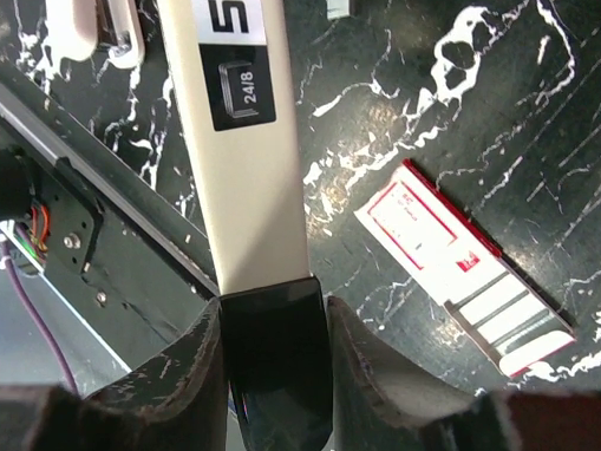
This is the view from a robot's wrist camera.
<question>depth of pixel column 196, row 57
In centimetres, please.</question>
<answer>About 10.5 cm</answer>
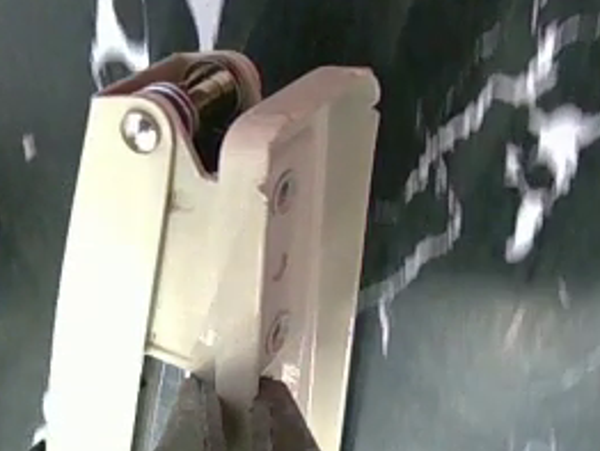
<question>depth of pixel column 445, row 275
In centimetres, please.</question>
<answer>About 16.7 cm</answer>
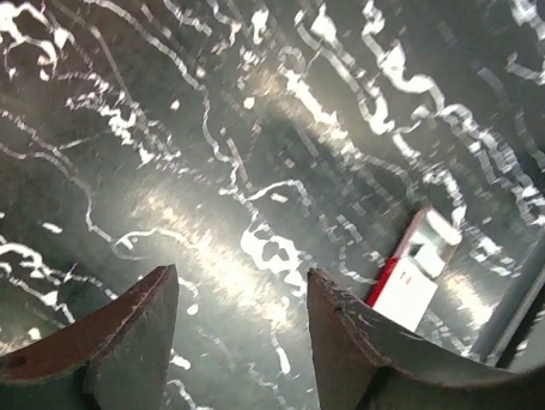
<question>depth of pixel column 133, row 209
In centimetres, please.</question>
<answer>About 27.3 cm</answer>
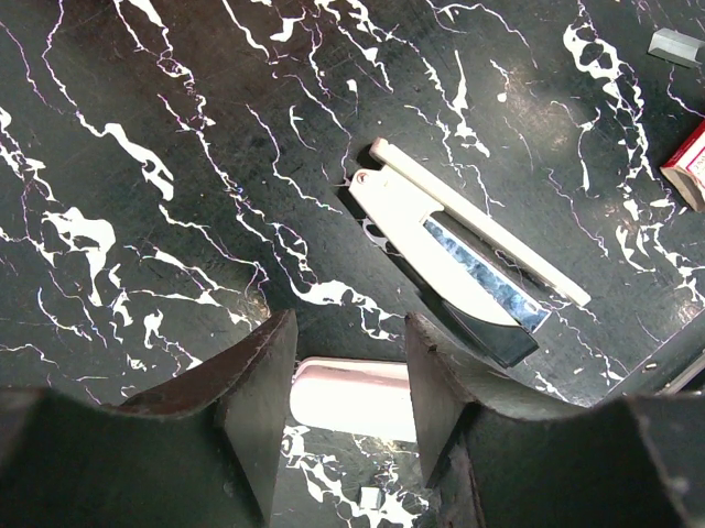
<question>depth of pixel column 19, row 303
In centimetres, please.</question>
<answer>About 24.1 cm</answer>
